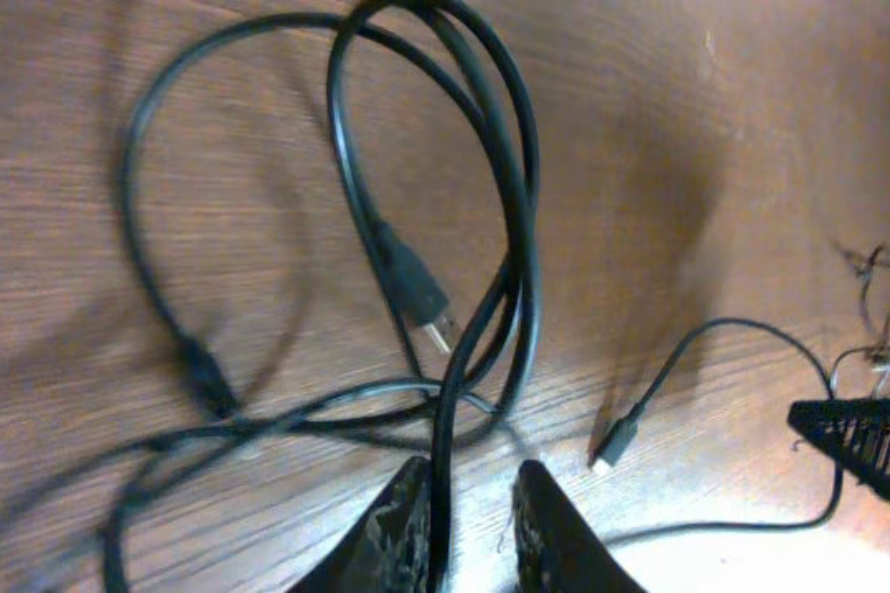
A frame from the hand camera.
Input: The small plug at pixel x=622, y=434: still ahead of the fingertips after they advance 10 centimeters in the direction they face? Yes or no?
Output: Yes.
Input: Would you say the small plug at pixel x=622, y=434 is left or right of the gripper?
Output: Right.
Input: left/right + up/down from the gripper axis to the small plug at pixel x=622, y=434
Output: Right 7.1 centimeters and down 11.3 centimeters.
